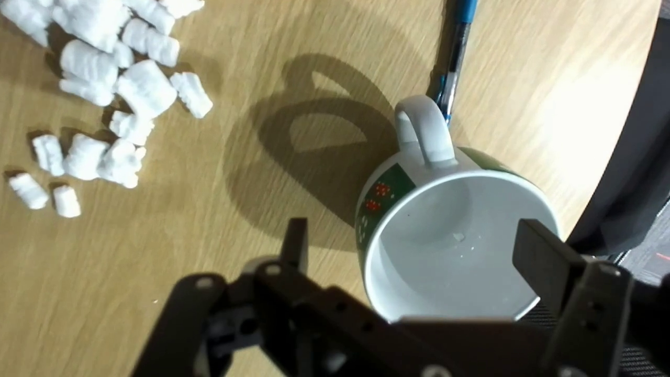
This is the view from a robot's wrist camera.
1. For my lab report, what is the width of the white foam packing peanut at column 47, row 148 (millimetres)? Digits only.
17
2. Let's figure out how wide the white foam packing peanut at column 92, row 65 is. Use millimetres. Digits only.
21
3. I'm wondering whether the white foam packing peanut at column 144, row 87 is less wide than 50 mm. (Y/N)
Y
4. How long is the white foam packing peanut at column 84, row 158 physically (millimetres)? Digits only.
29
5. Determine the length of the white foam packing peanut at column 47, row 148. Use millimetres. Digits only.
27
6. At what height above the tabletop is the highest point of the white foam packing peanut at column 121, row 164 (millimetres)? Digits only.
17
